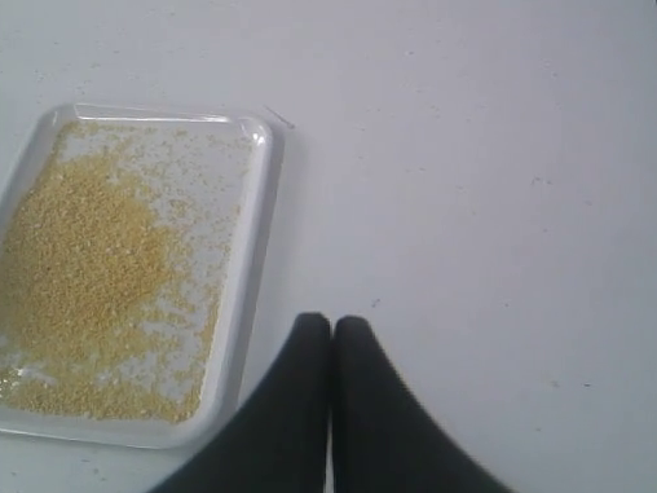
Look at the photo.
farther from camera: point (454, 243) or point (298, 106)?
point (298, 106)
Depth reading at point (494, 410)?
40.3 cm
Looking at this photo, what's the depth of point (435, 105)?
52.8 cm
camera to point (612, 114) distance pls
51.8 cm
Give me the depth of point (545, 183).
48.6 cm
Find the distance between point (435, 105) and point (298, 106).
11.5 cm
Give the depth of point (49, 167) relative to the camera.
50.2 cm
